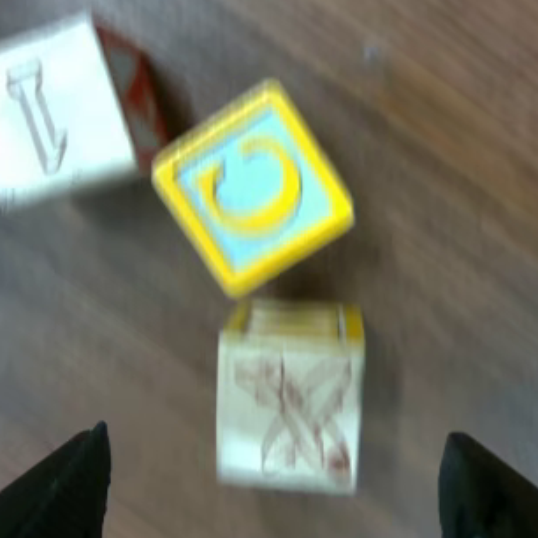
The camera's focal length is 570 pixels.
I'd like the real length of the cream cube at pixel 292,341, please. Give it in centimetres. No need to be exact.
4
Is the cream cube at pixel 292,341 more than 4 centimeters wide, edge to edge? (yes/no)
no
please estimate depth for the cream cube at pixel 292,341
Give it in centimetres. No need to be exact.
11
